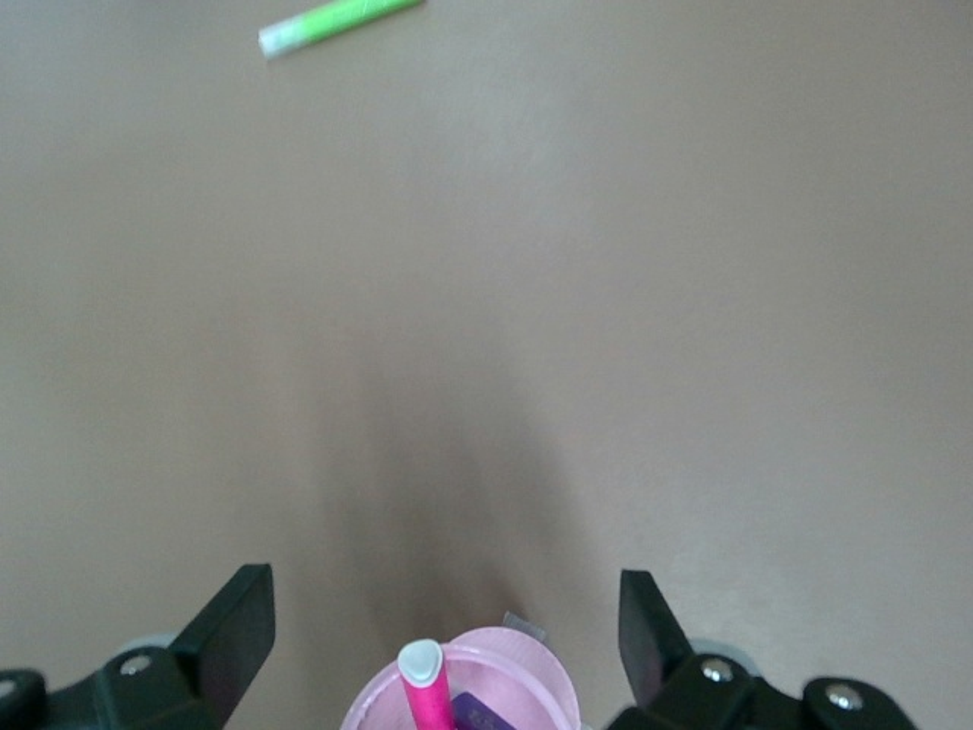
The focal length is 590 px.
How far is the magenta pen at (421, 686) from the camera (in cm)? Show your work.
True size ≈ 1.5 cm
Edges: (405, 690), (448, 682)
Size in the image = √((448 - 405)² + (690 - 682)²) = 44 px
Distance from the camera = focal length × true size / size in the image = 590 × 1.5 / 44 = 20.1 cm
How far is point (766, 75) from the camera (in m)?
0.383
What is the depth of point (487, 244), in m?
0.374
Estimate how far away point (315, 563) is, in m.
0.327
